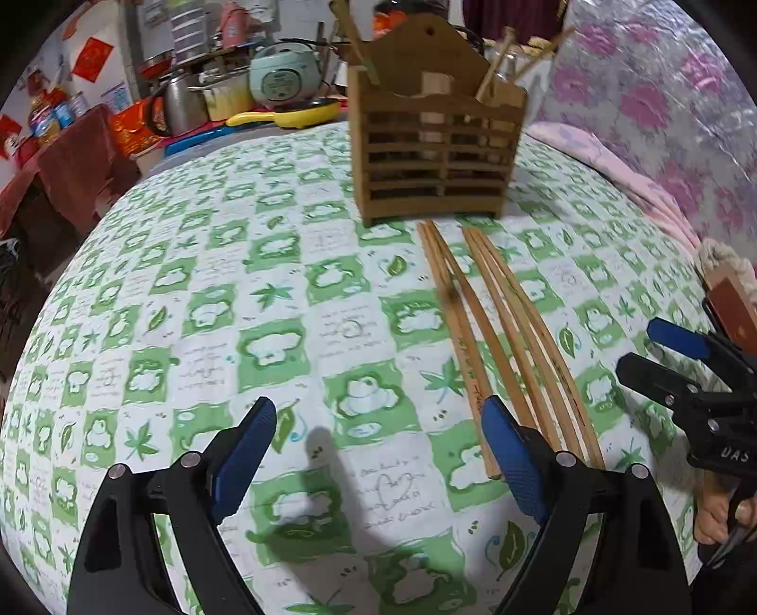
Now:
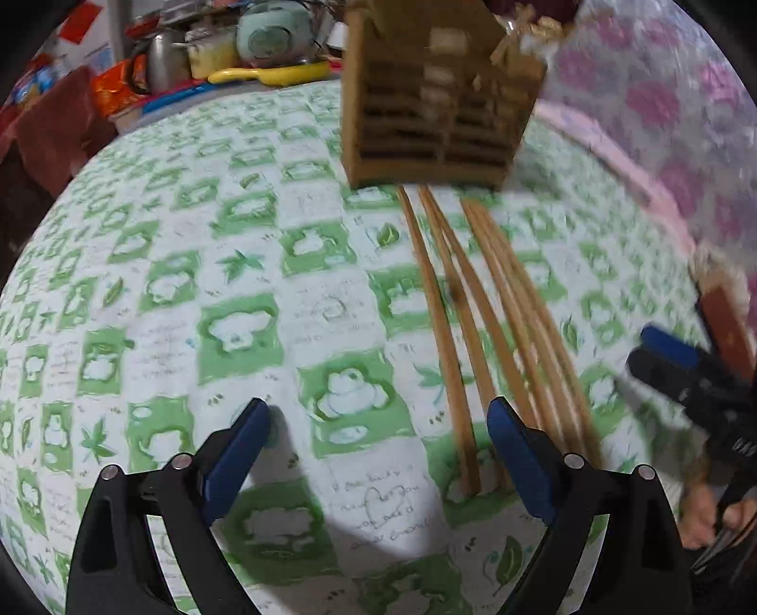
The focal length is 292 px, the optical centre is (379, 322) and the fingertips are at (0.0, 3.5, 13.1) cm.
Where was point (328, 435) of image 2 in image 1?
[347, 430]
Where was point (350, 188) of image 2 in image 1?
[363, 226]
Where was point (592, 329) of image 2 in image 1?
[589, 334]
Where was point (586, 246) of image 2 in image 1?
[584, 258]
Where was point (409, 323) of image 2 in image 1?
[416, 338]
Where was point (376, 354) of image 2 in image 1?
[388, 365]
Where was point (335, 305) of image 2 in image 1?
[353, 326]
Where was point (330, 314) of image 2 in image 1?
[349, 334]
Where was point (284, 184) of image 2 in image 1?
[306, 225]
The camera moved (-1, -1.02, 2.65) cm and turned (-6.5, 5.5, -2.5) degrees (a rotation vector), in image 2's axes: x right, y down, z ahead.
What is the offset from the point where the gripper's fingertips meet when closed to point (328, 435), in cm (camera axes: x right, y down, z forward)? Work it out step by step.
Same point in image 1: (347, 430)
Lens distortion: small
Without the rotation = (347, 430) rotated by (6.5, -5.5, 2.5) degrees = (316, 393)
Shift in y = 393 - 435 = -42 px
Pixels from centre = 393 - 322 = 71 px
Depth = (focal length * move down - pixels from centre * move ahead) / shift = (292 * (-1.02) - 71 * 2.65) / (-42) = (-297.84 - 188.15) / (-42) = -485.99 / (-42) = 11.6 cm
Right of the camera: about -2.2 cm
Down from the camera: about 4.8 cm
From the fingertips = (right, down, depth) - fingertips = (-2.2, 4.8, 11.6) - (0.0, 3.5, 13.1) = (-2.2, 1.3, -1.5) cm
Between the fingers? maybe
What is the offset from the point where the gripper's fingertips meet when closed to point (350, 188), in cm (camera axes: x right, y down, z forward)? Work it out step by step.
Same point in image 1: (363, 226)
Lens distortion: too large to triangulate
Depth by eye: about 20.5 cm
Right of the camera: about -2.3 cm
Down from the camera: about -10.3 cm
From the fingertips = (right, down, depth) - fingertips = (-2.3, -10.3, 20.5) - (0.0, 3.5, 13.1) = (-2.3, -13.8, 7.4) cm
Between the fingers? no
